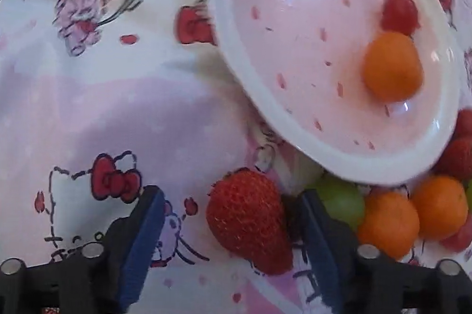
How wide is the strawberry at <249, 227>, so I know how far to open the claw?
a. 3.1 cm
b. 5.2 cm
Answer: a. 3.1 cm
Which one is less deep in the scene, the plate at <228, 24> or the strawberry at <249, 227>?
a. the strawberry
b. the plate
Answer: a. the strawberry
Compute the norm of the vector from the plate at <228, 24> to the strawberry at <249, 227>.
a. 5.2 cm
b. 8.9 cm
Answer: b. 8.9 cm
